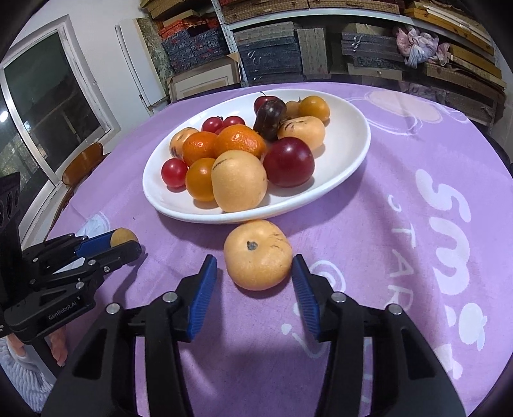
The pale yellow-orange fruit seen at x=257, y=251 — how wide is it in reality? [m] 0.040
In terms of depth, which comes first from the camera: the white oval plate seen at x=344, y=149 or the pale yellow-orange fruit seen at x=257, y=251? pale yellow-orange fruit
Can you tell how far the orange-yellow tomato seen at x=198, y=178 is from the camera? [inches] 6.1
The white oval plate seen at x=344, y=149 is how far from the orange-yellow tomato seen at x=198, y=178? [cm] 13.5
